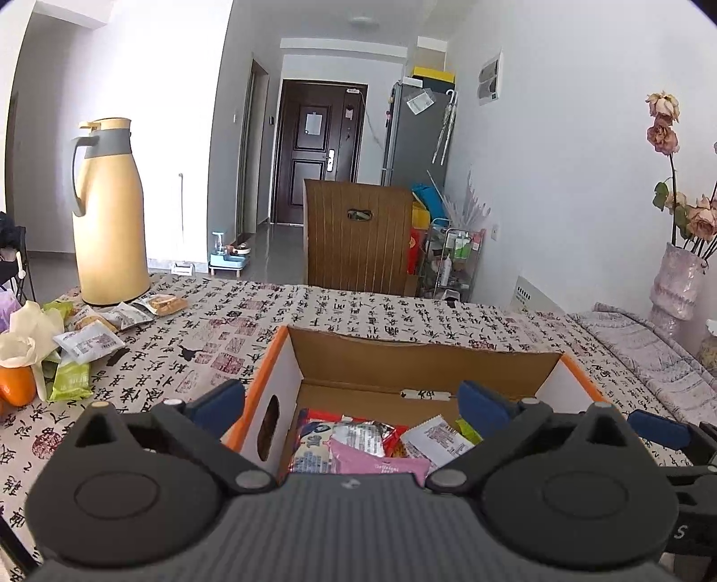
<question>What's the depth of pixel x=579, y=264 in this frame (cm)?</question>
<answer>102.8</answer>
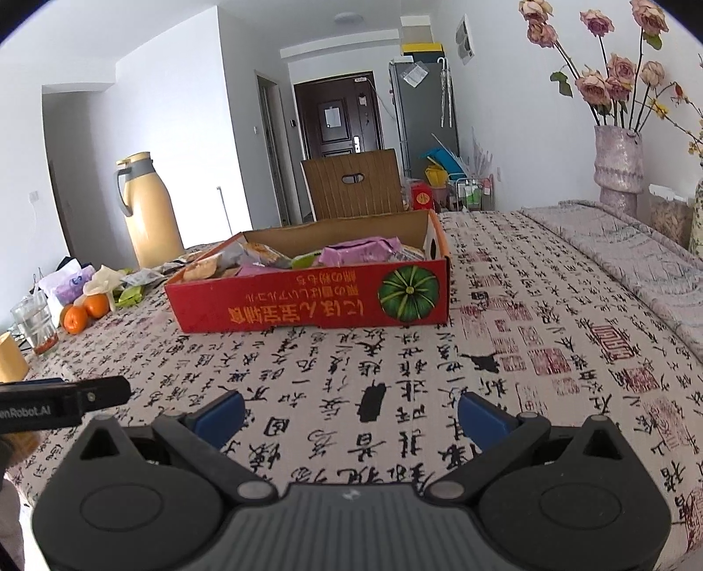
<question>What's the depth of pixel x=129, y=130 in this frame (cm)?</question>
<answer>231.8</answer>
